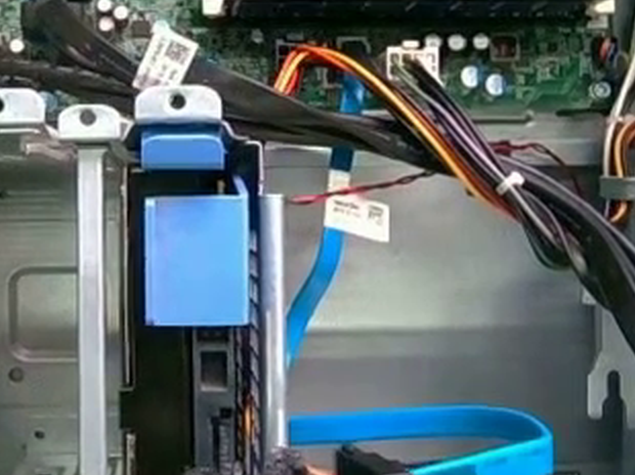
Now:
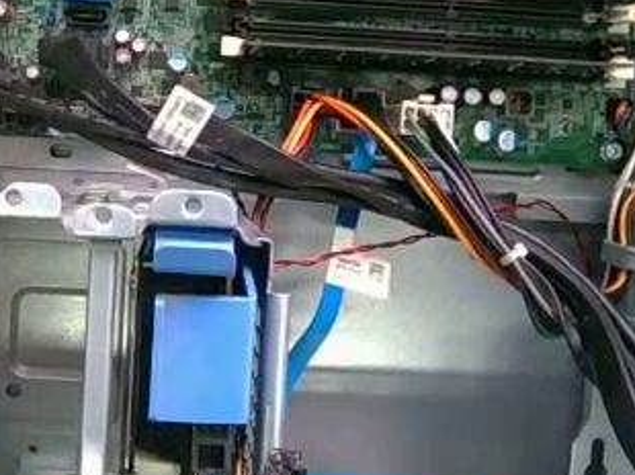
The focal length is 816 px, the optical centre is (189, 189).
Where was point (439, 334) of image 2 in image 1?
[444, 290]
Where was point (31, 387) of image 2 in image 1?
[34, 371]
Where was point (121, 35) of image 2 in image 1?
[103, 4]
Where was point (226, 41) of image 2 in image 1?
[207, 1]
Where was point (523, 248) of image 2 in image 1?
[519, 176]
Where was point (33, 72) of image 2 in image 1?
[18, 46]
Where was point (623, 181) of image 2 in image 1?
[614, 116]
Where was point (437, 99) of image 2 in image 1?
[421, 44]
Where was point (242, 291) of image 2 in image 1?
[233, 191]
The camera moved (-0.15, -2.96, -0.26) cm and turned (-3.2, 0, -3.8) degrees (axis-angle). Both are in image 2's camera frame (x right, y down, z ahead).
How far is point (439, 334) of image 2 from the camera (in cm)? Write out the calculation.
Match in image 1: (444, 290)
Lens distortion: small
With the camera's turn undone = (444, 290) rotated by (3.2, 0, 3.8) degrees = (437, 261)
Parallax in y = 261 - 334 = -73 px
Pixels from centre = 261 - 189 = 72 px
Depth = (focal length * move down - pixels from centre * move ahead) / parallax = (816 * (-2.96) - 72 * (-0.26)) / (-73) = (-2415.36 - (-18.72)) / (-73) = -2396.64 / (-73) = 32.8 cm
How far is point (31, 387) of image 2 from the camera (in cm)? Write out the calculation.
Match in image 1: (34, 371)
Lens distortion: small
With the camera's turn undone = (34, 371) rotated by (3.2, 0, 3.8) degrees = (26, 313)
Parallax in y = 313 - 387 = -74 px
Pixels from centre = 313 - 189 = 124 px
Depth = (focal length * move down - pixels from centre * move ahead) / parallax = (816 * (-2.96) - 124 * (-0.26)) / (-74) = (-2415.36 - (-32.24)) / (-74) = -2383.12 / (-74) = 32.2 cm
